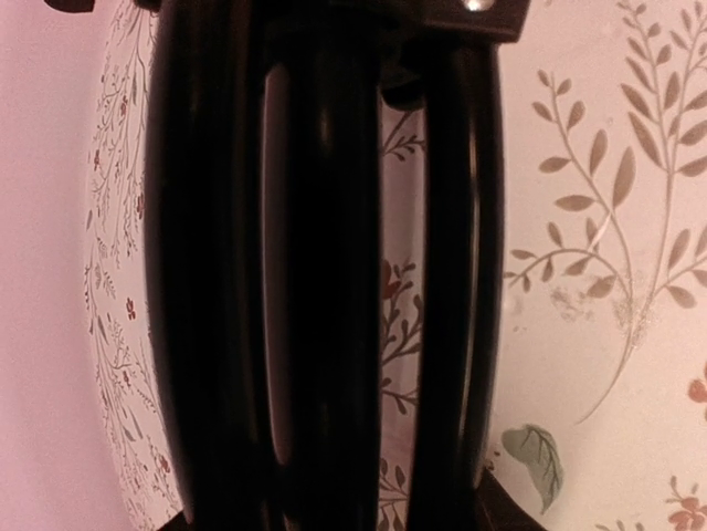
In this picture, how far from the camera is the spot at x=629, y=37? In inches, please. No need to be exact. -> approx. 2 in
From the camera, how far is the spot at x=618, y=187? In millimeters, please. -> approx. 66 mm
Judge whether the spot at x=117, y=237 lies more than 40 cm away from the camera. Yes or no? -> no
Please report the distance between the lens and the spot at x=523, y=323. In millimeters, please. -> approx. 81 mm
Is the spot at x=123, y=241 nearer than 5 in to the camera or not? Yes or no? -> no
